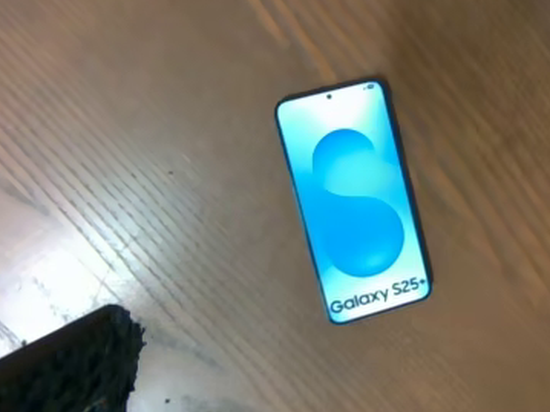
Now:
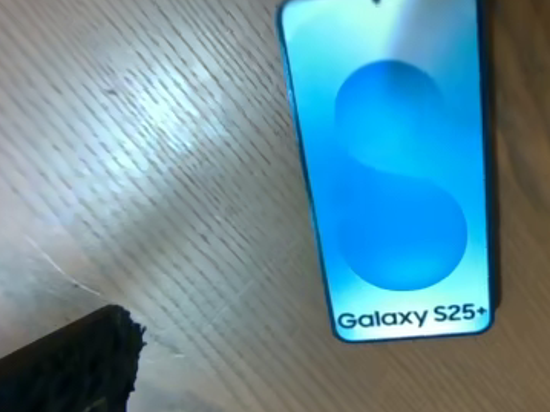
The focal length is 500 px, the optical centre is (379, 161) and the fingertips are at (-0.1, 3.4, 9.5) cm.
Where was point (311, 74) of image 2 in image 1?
[298, 142]
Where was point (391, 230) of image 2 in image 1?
[357, 234]
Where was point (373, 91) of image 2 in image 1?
[335, 148]
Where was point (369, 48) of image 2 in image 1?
[329, 123]
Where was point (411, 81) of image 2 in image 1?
[355, 140]
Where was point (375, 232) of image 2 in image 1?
[347, 237]
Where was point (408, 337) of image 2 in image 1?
[378, 312]
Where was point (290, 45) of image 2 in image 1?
[283, 127]
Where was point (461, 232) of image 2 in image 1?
[400, 228]
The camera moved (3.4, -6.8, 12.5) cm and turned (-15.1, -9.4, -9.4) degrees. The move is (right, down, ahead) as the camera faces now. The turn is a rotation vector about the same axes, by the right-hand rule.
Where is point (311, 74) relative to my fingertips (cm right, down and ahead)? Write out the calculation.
Match in image 1: (298, 142)
Lens distortion: small
Corrected for the turn = (298, 142) rotated by (15.1, 9.4, 9.4) degrees = (394, 0)
Shift in x = 394 - 311 = 83 px
Pixels from centre = 394 - 379 = 15 px
Depth = (focal length * move right - pixels from centre * move ahead) / shift = (500 * 3.4 - 15 * 12.5) / 83 = (1700 - 187.5) / 83 = 1512.5 / 83 = 18.2 cm
Right of the camera = (x - centre x) * depth / focal length = (311 - 379) * 18.2 / 500 = -2.5 cm
Down from the camera = (y - centre y) * depth / focal length = (74 - 161) * 18.2 / 500 = -3.2 cm
From the fingertips = (right, down, depth) - fingertips = (-2.5, -3.2, 18.2) - (-0.1, 3.4, 9.5) = (-2.4, -6.6, 8.7) cm
Between the fingers? no
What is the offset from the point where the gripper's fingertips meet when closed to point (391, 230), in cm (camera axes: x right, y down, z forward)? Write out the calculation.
Match in image 1: (357, 234)
Lens distortion: small
Corrected for the turn = (357, 234) rotated by (15.1, 9.4, 9.4) degrees = (439, 104)
Shift in y = 104 - 230 = -126 px
Pixels from centre = 104 - 161 = -57 px
Depth = (focal length * move down - pixels from centre * move ahead) / shift = (500 * (-6.8) - (-57) * 12.5) / (-126) = (-3400 - (-712.5)) / (-126) = -2687.5 / (-126) = 21.3 cm
Right of the camera = (x - centre x) * depth / focal length = (391 - 379) * 21.3 / 500 = 0.5 cm
Down from the camera = (y - centre y) * depth / focal length = (230 - 161) * 21.3 / 500 = 2.9 cm
From the fingertips = (right, down, depth) - fingertips = (0.5, 2.9, 21.3) - (-0.1, 3.4, 9.5) = (0.6, -0.5, 11.8) cm
Between the fingers? no
